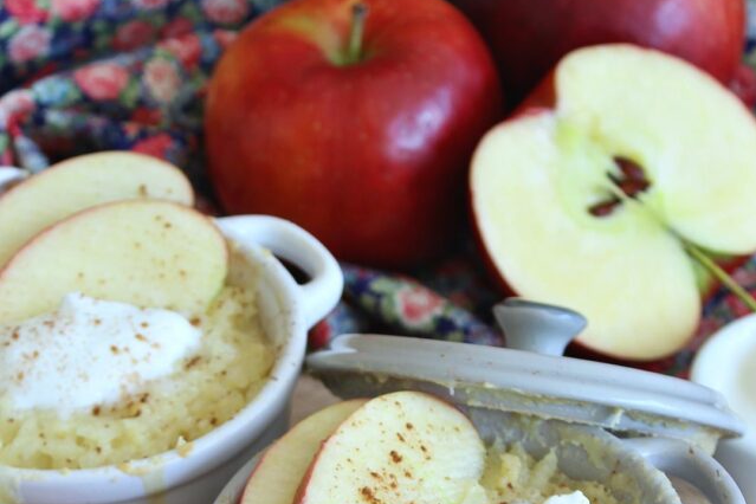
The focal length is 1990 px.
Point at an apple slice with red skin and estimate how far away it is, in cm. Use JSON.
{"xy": [387, 501], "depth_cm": 41.2}
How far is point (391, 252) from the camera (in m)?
0.557
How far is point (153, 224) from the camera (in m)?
0.473
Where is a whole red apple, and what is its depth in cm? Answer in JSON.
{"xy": [354, 118], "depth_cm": 52.9}
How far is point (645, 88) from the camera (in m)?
0.542
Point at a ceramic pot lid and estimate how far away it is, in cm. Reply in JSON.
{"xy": [530, 378], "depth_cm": 40.6}
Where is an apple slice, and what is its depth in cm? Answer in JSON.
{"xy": [627, 195], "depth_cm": 53.8}
